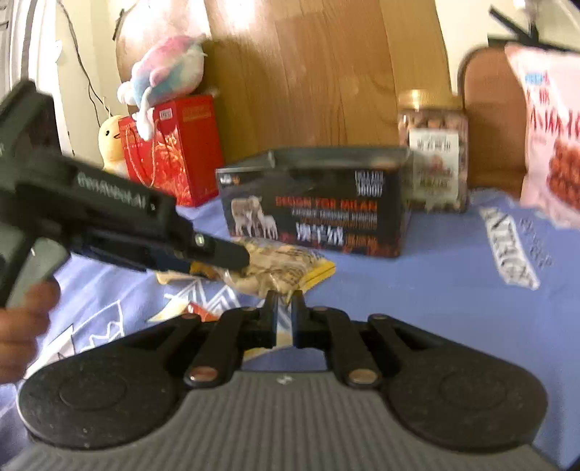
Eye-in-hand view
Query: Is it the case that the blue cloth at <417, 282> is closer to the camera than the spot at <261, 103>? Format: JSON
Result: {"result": true}
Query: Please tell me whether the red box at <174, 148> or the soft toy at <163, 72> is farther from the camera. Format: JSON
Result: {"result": "red box"}
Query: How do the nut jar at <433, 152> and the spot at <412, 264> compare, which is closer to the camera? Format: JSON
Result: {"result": "spot at <412, 264>"}
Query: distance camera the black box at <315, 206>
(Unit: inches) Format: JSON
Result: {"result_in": 9.6}
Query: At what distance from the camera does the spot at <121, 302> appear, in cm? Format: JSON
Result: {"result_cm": 22.5}
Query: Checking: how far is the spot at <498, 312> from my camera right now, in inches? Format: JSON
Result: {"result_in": 5.2}
